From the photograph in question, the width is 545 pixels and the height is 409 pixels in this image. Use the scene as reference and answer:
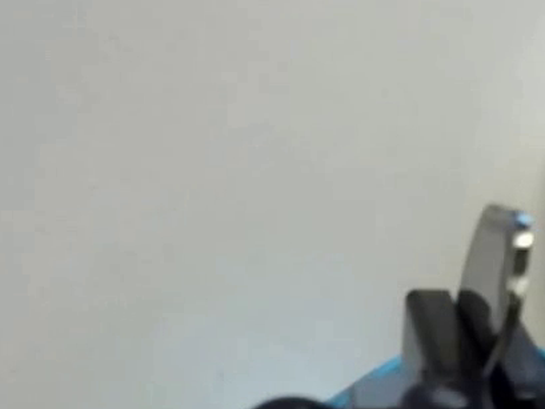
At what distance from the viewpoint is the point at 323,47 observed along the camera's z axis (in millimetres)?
297

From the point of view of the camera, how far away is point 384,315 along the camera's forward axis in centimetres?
30.7

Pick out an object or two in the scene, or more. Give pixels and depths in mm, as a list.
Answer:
- metal spoon (499,260): 149 mm

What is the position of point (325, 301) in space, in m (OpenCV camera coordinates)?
(0.016, 0.029, 0.293)

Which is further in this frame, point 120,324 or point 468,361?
point 120,324

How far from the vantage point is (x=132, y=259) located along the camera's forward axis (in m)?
0.25

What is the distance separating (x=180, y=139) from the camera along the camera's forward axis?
10.38 inches

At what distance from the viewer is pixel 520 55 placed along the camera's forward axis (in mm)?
353

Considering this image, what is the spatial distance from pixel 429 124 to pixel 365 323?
0.231 ft

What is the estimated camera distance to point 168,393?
25.7 cm

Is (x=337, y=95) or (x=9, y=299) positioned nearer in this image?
(x=9, y=299)

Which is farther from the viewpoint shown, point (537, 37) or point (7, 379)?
point (537, 37)

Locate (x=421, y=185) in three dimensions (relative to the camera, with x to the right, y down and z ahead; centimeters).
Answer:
(4.9, -0.6, 32.0)

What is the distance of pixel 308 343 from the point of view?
0.943ft

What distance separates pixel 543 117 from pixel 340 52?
0.328 ft

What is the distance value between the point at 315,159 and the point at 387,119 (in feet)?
0.11

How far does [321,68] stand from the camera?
0.970 feet

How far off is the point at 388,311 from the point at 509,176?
0.08 m
